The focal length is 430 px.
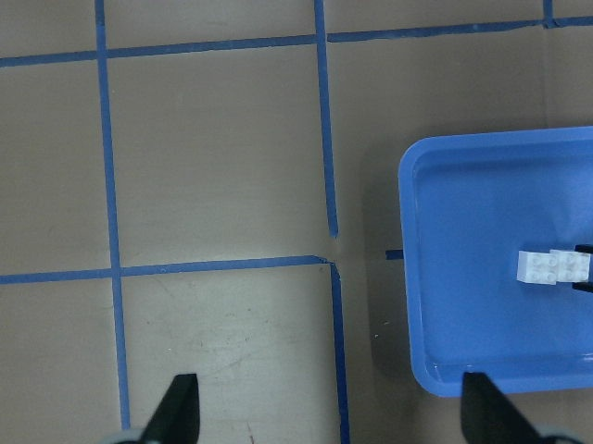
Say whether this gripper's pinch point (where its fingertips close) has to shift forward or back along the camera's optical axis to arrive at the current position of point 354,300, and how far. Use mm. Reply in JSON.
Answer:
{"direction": "forward", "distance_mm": 309}

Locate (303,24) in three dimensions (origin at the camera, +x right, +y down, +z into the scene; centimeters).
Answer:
(0.5, -21.8, 46.9)

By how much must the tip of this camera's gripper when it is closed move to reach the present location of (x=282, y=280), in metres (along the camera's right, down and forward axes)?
(-0.031, 0.005, 0.311)

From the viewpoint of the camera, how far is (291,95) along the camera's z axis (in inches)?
18.49

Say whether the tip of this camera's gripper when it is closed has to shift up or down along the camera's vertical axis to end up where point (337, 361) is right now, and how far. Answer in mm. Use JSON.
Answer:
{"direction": "down", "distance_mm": 93}

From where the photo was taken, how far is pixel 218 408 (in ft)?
1.552

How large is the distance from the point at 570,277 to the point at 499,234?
0.079 metres

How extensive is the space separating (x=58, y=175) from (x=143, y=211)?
0.102m

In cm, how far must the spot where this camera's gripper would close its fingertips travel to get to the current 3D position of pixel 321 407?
34.2

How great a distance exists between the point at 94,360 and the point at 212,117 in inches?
11.75

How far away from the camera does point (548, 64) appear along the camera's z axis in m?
0.463

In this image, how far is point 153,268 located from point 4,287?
169 mm

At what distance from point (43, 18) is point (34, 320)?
336mm

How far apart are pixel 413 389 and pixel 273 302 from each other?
18.0 cm

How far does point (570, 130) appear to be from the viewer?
43.1 centimetres

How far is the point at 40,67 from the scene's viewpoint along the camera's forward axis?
47.5 centimetres

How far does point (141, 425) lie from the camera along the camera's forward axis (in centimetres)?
47.5

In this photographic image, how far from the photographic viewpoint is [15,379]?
0.478m

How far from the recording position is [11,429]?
0.478m

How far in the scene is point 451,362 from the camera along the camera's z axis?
0.466 m

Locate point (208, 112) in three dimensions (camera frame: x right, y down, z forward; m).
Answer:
(-0.100, -0.123, 0.472)

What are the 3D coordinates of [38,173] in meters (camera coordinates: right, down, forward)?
(-0.289, -0.056, 0.476)
